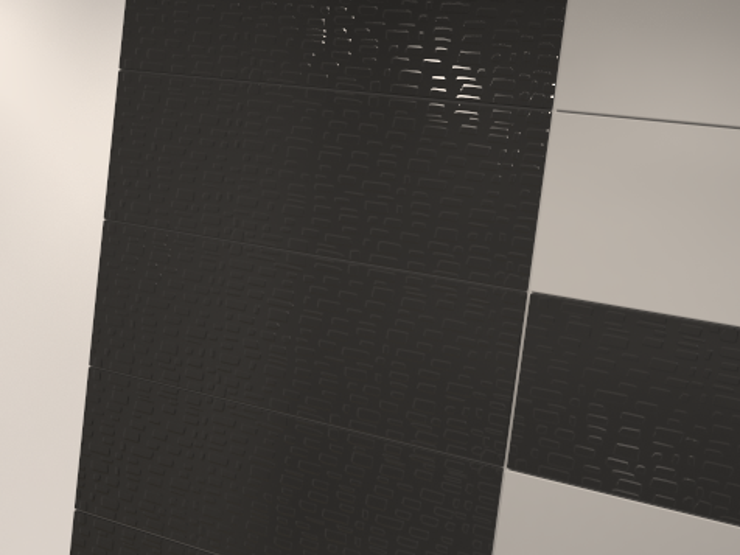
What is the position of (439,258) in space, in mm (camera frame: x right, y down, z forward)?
(112, -30, 2214)

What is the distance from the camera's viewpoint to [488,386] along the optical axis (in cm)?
217

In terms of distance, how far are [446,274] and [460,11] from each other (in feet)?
1.36

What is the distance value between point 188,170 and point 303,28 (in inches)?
13.4

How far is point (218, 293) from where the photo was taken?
246cm

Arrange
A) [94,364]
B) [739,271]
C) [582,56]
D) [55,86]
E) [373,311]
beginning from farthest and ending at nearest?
[55,86], [94,364], [373,311], [582,56], [739,271]

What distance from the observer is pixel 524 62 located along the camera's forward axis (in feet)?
6.99

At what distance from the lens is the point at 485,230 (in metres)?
2.17

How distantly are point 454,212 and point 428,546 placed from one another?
21.4 inches

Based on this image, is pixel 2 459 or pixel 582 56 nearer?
pixel 582 56

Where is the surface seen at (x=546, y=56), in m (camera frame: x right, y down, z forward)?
(0.27, -0.34, 2.11)

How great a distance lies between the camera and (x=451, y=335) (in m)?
2.20

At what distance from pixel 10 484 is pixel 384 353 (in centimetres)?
253

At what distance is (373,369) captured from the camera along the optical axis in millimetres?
2280

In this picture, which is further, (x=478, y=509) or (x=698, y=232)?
(x=478, y=509)

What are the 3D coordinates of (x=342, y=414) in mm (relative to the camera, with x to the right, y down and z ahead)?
(-45, 231, 2314)

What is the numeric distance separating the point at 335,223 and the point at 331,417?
328 mm

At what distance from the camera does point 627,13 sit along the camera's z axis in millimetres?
2040

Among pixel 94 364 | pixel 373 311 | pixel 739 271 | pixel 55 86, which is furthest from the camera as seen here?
pixel 55 86

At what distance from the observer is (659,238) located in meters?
2.01

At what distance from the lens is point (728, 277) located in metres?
1.96

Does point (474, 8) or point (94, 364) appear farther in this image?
point (94, 364)

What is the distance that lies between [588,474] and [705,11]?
70cm
